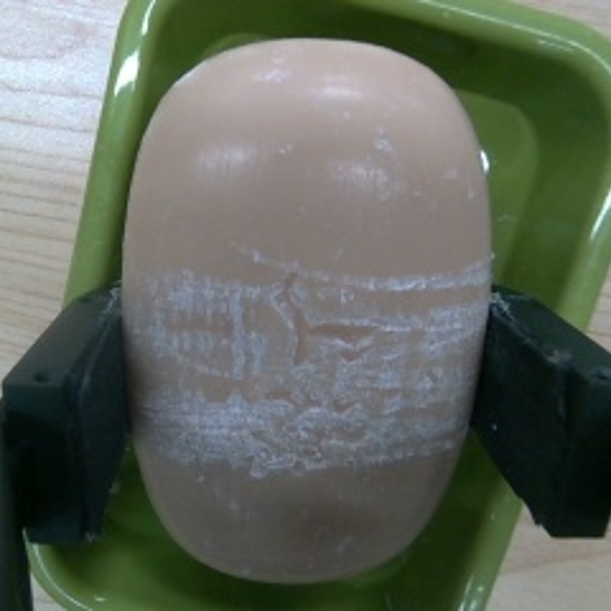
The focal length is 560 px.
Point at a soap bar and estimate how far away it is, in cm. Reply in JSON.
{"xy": [306, 268], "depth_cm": 7.2}
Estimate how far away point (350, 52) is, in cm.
7.5
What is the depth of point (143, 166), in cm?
8.1
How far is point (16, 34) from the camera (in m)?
0.12
